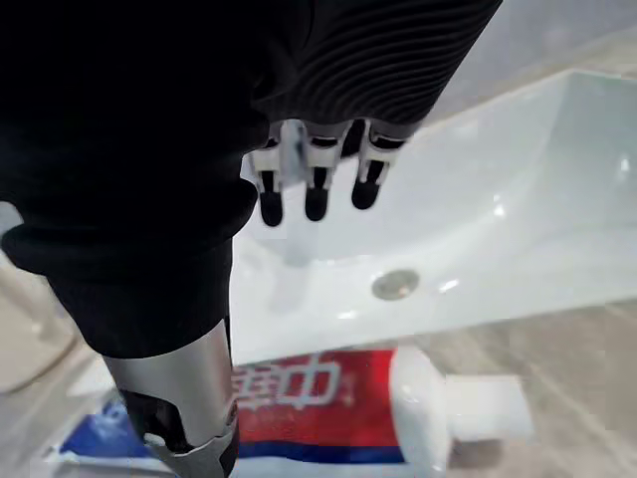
### Distance of pixel [575, 345] from the lens? Tell me briefly.
About 12.6 cm.

### Between pixel [282, 322] and pixel [548, 389], which is further from where the shot was taken? Tell me briefly.
Probably pixel [282, 322].

### Range to pixel [626, 357]? Answer in a sentence.
The camera is 11.4 cm from pixel [626, 357].

